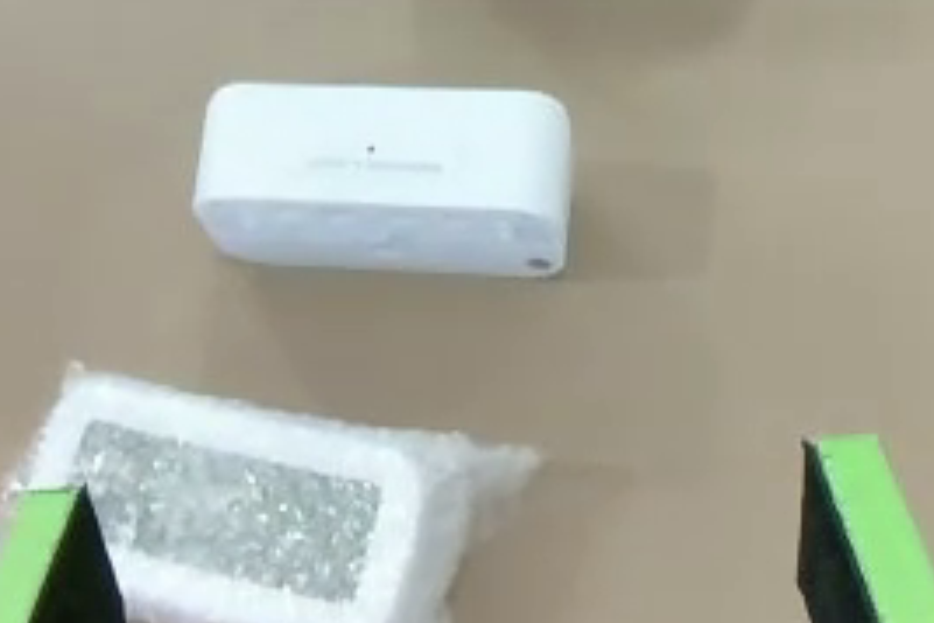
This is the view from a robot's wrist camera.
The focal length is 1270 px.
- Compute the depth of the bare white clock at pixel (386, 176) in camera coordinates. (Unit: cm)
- 44.1 cm.
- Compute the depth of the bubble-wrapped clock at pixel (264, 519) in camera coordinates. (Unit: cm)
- 40.2 cm.
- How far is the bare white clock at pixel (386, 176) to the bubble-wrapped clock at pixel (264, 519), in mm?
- 124 mm.
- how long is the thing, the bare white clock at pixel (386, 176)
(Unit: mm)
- 133 mm.
